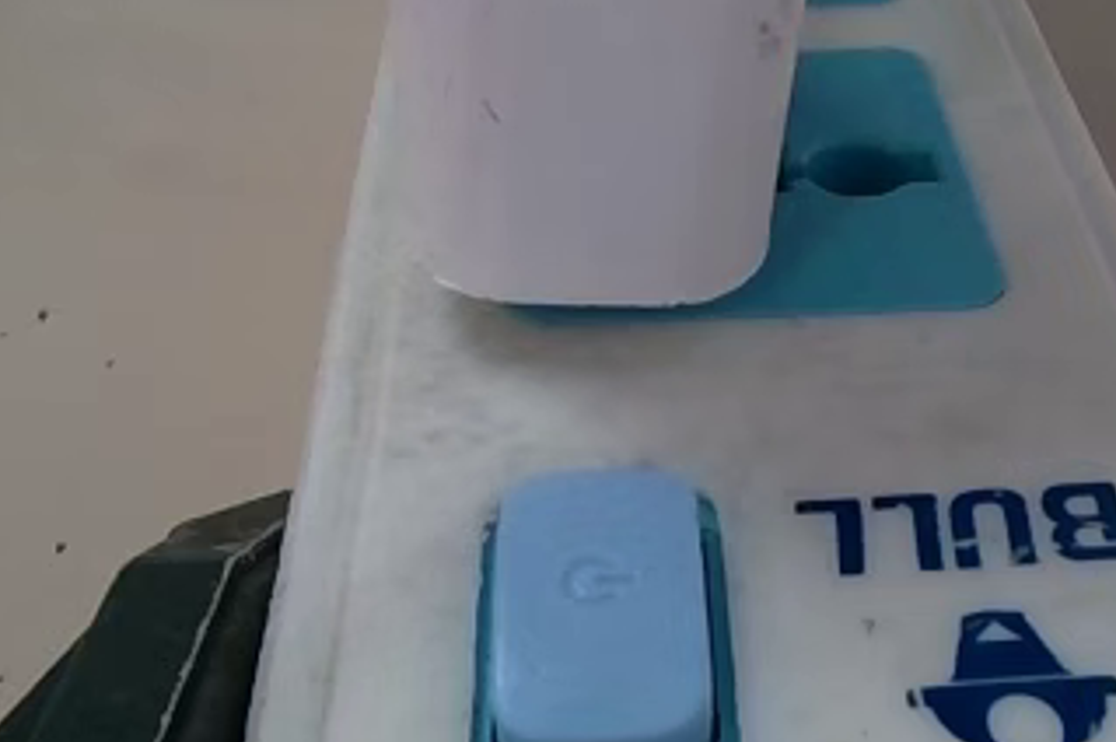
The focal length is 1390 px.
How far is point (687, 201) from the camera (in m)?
0.083
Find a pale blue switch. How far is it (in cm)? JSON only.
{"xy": [596, 631], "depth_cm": 6.9}
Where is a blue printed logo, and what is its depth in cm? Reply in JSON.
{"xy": [991, 526], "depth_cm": 7.6}
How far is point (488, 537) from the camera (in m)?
0.076
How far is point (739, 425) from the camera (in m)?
0.082
